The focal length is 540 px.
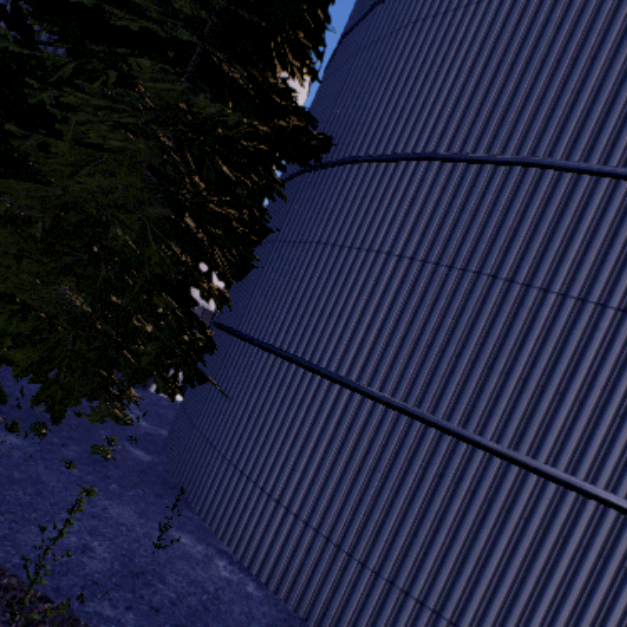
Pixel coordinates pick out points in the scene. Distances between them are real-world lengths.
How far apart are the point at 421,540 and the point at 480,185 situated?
4.17 meters

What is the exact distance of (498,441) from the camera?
561 centimetres

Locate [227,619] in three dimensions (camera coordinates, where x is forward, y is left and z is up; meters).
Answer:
(5.28, 0.92, -3.24)

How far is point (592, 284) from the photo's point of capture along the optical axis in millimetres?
5681

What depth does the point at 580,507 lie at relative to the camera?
16.8ft

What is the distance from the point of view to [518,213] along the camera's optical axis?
20.6 feet

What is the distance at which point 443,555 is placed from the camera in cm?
549

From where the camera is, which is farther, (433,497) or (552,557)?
(433,497)

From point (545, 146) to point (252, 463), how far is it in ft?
17.6

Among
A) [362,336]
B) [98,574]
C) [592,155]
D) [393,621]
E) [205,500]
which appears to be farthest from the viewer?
[205,500]

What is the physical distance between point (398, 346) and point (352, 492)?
1.84m

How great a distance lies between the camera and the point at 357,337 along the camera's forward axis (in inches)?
275

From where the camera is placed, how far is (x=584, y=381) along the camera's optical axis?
17.8 ft

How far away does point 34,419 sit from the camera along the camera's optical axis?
29.2 feet

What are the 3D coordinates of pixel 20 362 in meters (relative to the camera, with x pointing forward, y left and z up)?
(8.27, 4.68, -0.82)

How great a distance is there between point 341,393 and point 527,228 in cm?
285

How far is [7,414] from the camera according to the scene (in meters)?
8.56

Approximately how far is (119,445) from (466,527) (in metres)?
6.68

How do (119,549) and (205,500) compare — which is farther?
(205,500)

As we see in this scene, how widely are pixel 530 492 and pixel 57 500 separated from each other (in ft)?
17.9

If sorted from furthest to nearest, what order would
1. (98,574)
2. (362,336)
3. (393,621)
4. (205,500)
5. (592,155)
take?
(205,500)
(362,336)
(592,155)
(393,621)
(98,574)

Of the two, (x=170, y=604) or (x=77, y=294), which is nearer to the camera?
(x=170, y=604)

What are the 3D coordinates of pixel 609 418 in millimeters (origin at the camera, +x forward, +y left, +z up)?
(5249, -2839, -1043)
